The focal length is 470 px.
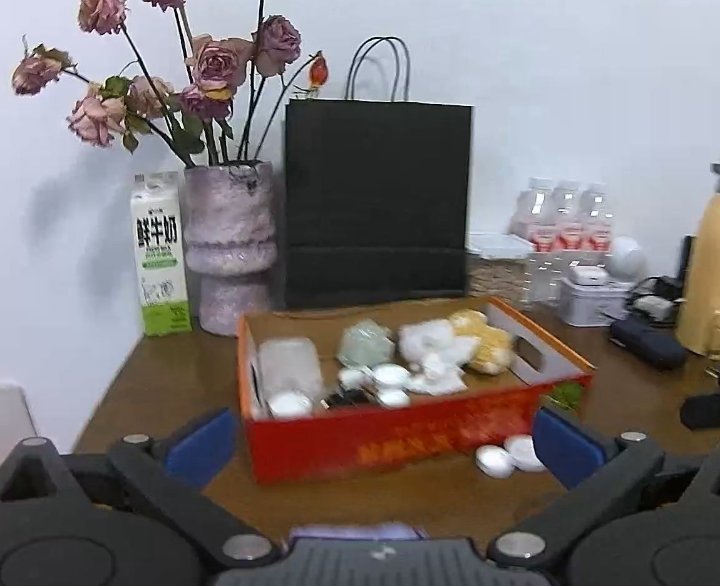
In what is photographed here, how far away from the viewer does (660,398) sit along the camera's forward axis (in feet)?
1.54

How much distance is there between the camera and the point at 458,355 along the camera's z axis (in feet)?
1.69

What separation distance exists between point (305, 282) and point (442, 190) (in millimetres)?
223

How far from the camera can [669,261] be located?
81.8cm

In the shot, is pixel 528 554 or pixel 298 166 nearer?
pixel 528 554

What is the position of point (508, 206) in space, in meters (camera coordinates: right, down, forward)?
(0.246, -0.145, 0.744)

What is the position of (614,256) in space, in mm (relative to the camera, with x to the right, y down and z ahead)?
(449, -65, 739)

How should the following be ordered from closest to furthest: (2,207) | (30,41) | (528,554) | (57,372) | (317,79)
1. (528,554)
2. (317,79)
3. (30,41)
4. (2,207)
5. (57,372)

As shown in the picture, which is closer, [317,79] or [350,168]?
[317,79]

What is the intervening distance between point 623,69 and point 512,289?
0.47 m

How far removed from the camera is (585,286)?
67.7 centimetres

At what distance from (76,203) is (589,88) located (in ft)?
2.93

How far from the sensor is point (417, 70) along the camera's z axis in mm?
657

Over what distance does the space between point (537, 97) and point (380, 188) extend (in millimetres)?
334

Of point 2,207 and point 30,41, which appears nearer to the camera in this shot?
point 30,41

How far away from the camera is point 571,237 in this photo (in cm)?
72.4

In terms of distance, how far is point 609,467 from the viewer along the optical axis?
0.08 m

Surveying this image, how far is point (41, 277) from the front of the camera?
68.7 centimetres

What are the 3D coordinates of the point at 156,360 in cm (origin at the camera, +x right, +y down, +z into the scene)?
(-26.8, 8.8, 56.9)

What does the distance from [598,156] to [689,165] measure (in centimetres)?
24.7

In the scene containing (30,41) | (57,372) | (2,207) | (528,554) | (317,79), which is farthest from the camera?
(57,372)

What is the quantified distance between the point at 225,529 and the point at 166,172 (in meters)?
0.70

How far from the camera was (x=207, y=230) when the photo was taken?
0.58m
